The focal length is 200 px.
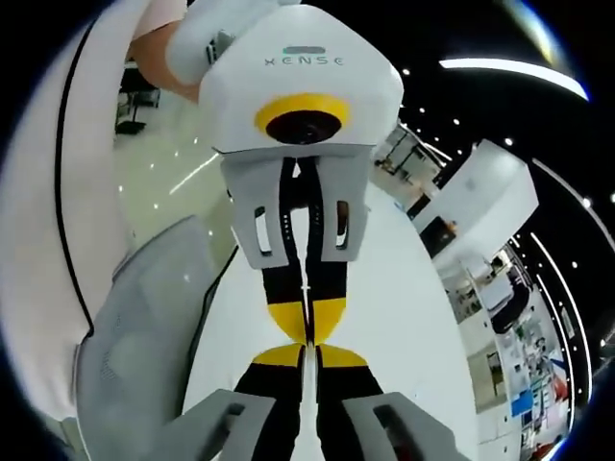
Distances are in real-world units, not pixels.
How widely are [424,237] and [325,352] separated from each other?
113.72 inches

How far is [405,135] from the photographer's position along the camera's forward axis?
480.2 cm

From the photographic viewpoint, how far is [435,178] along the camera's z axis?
2.979 meters

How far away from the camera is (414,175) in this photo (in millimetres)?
5083

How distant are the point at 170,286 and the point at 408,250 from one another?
1.166 meters

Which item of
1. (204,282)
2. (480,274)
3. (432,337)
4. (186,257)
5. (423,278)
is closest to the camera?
(186,257)

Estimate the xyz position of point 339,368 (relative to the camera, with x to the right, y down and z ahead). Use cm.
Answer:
(1.4, 5.4, 7.9)

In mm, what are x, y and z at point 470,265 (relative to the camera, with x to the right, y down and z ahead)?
(2117, 238, 2029)

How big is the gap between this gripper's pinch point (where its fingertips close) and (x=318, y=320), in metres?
0.015

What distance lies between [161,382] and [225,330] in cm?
16.2

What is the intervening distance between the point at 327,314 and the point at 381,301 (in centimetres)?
59.6

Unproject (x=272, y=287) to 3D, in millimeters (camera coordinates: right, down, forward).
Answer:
(-21, 23, 115)

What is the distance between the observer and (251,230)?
0.346ft

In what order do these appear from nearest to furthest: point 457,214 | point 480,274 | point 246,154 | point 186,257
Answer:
1. point 246,154
2. point 186,257
3. point 480,274
4. point 457,214

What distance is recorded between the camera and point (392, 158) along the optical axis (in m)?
5.384

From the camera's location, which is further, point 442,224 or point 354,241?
point 442,224

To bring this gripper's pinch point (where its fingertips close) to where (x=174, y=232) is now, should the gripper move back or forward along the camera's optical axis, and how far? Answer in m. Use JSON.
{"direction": "forward", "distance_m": 0.136}

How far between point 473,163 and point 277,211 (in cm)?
362.3

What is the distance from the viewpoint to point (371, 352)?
472mm

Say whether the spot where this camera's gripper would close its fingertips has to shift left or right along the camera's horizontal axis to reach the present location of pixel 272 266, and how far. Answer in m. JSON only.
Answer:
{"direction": "left", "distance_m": 0.031}

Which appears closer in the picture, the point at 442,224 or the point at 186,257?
the point at 186,257

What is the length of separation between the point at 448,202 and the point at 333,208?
3.274 m

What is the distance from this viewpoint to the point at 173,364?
0.778ft

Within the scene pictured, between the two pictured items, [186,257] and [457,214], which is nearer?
[186,257]

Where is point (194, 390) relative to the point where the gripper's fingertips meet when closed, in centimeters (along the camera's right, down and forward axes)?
(-19.5, 17.6, 10.1)

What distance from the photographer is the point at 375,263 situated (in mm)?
781

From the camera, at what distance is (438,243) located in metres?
2.289
